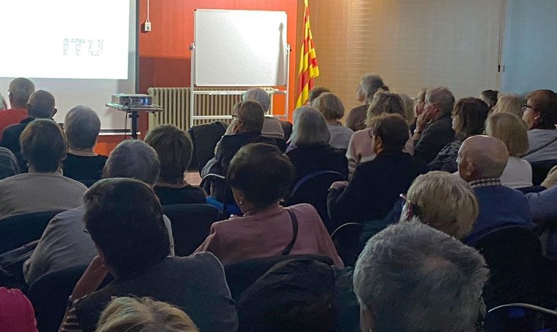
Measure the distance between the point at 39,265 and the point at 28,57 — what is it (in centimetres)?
988

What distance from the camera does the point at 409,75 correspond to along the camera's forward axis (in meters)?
12.2

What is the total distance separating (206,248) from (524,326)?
1.38 meters

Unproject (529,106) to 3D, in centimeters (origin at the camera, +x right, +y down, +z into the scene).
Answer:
(180, -42, 716)

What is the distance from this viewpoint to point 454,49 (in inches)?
451

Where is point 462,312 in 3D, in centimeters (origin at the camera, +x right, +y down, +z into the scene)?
(35, 28, 186)

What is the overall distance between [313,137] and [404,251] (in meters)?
4.27

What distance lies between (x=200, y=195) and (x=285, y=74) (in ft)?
33.0

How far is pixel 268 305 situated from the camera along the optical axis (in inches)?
112

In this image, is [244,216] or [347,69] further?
[347,69]

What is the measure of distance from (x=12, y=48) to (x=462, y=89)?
5.69 m

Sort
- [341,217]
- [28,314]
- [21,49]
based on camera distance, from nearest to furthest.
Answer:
[28,314], [341,217], [21,49]

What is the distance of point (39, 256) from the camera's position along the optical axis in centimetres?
334

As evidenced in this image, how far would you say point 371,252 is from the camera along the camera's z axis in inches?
79.0

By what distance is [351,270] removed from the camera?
293 cm

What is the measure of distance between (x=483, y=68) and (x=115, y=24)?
5090 mm

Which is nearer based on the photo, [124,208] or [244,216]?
[124,208]

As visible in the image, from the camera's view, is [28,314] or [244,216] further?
[244,216]

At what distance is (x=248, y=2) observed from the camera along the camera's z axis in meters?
14.4

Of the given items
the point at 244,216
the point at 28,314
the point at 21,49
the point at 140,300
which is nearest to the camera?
the point at 140,300

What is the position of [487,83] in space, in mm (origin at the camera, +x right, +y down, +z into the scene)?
(2296, -893, 10981)

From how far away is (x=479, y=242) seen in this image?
12.1 feet

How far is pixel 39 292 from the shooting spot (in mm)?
2898
